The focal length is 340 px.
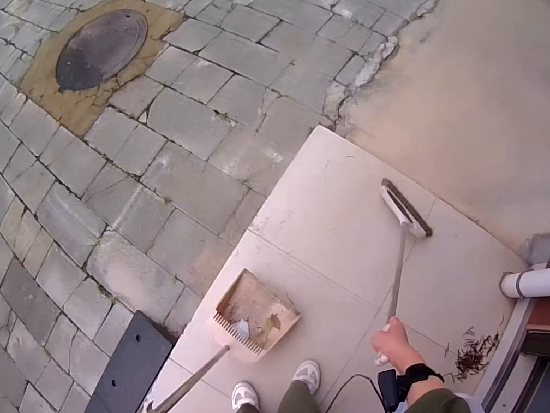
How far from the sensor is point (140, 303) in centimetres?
131.9

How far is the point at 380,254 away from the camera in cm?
121.4

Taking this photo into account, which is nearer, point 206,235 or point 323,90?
point 206,235

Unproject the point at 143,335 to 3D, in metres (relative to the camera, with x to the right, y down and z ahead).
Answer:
(-0.545, 0.514, 1.236)

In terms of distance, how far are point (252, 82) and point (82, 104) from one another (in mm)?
965

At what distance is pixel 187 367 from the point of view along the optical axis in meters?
1.099

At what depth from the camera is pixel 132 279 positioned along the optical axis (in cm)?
134.3

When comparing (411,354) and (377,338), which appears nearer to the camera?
(411,354)

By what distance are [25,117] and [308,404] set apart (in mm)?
2122

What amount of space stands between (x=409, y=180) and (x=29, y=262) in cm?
184.4

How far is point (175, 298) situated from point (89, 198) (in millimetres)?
659

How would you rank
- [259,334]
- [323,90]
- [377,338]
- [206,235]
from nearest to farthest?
1. [377,338]
2. [259,334]
3. [206,235]
4. [323,90]

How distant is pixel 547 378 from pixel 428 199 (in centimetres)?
96.1

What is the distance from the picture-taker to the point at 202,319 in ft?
3.732

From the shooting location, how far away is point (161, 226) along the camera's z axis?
140.7 centimetres

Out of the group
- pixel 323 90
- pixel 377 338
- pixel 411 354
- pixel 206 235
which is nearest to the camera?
pixel 411 354

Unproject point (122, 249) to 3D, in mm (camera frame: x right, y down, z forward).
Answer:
(-681, 181, 1384)

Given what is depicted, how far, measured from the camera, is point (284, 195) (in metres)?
1.326

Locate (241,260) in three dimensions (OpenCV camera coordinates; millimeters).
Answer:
(-125, 201, 1250)

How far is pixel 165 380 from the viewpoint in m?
1.102

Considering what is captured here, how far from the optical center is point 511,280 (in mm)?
1143

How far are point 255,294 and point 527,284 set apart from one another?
3.674ft
